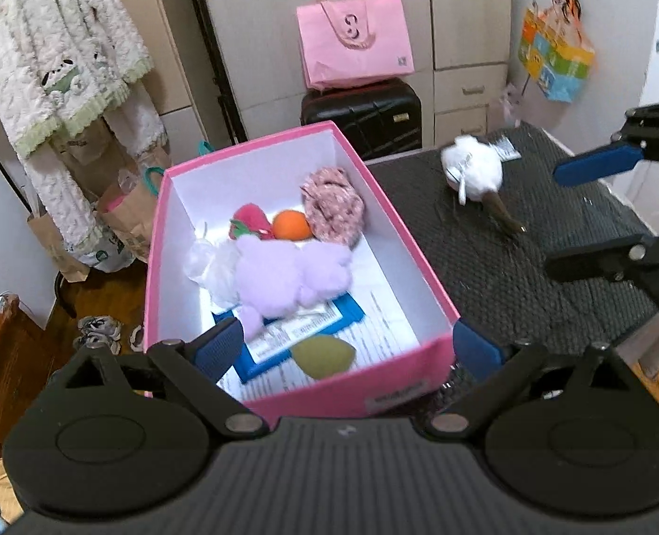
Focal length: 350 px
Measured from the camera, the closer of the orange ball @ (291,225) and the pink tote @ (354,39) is the orange ball.
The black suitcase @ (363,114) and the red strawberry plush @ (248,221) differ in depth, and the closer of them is the red strawberry plush.
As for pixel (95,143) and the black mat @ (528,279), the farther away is pixel (95,143).
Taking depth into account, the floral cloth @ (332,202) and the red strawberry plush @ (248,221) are 9.5 centimetres apart.
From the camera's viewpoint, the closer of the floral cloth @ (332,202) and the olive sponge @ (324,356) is the olive sponge.
